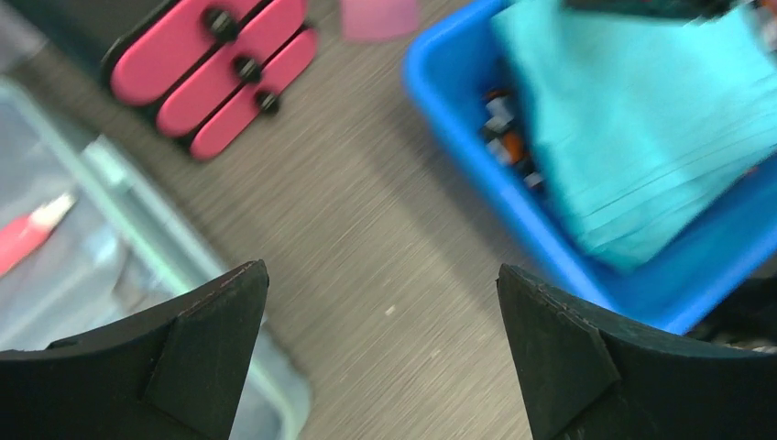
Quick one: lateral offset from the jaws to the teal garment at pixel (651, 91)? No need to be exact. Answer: 10 inches to the right
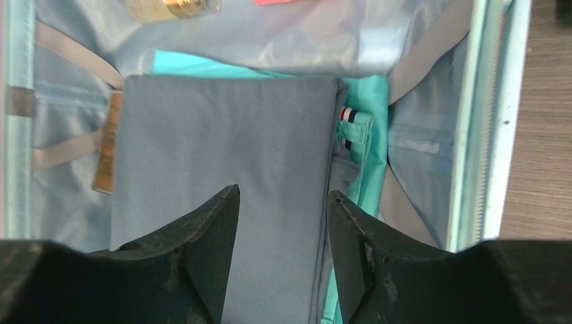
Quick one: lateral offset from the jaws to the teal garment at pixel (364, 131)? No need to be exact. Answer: 2 inches to the right
